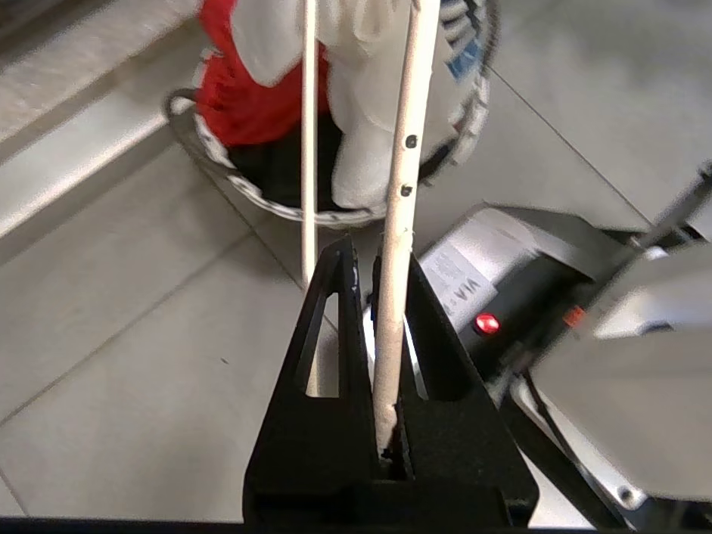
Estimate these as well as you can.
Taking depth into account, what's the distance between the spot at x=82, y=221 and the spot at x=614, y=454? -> 89.2 cm
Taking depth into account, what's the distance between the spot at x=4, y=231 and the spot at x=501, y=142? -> 91.9 cm
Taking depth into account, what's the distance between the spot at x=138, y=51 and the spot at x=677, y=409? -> 76.4 cm
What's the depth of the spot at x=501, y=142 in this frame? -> 98.4 cm
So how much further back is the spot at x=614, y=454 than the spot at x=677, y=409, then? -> 7.5 cm
